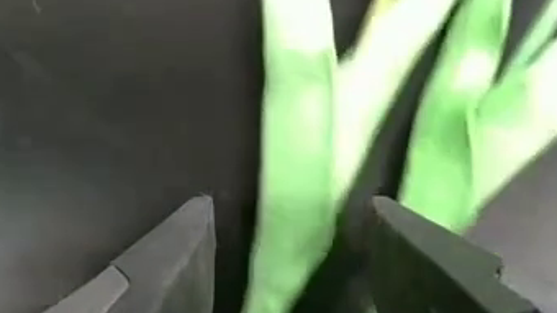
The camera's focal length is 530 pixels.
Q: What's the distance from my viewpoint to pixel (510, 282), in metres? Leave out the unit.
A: 0.07
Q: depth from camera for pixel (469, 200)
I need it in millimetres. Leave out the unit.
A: 109
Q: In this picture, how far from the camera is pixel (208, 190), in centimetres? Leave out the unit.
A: 12
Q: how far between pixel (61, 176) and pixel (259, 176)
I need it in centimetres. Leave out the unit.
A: 5
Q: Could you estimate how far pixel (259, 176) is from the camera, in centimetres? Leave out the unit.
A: 12
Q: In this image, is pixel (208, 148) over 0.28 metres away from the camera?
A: nope
